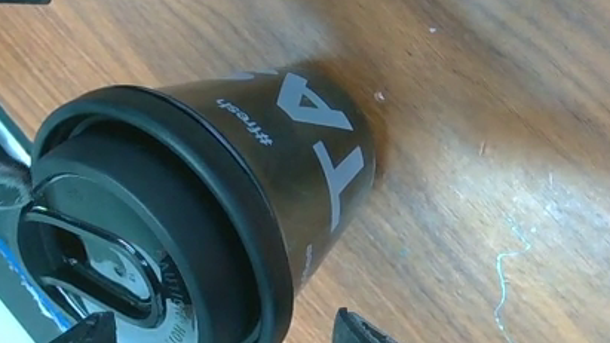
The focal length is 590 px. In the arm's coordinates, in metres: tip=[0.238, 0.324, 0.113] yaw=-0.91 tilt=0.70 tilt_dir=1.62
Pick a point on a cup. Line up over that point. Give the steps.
Cup: pixel (204, 232)
Spot straight below the gripper: (223, 318)
Gap right in the picture ≈ -0.003 m
Gap up in the picture ≈ 0.026 m
Picture right, in the arm's axes = (cos(yaw), sin(yaw)) = (cos(-0.91), sin(-0.91)) = (0.614, -0.790)
Picture up, in the arm's axes = (-sin(yaw), cos(yaw)) = (0.790, 0.614)
Move = gap right × picture right + gap up × picture up = -0.003 × (0.614, -0.790) + 0.026 × (0.790, 0.614) = (0.019, 0.018) m
Target = tip + move = (0.238, 0.324) + (0.019, 0.018) = (0.257, 0.342) m
Length of the move = √(0.019² + 0.018²) = 0.026 m
Lined up already (within 0.02 m)? 0.026 ≥ 0.02, so no
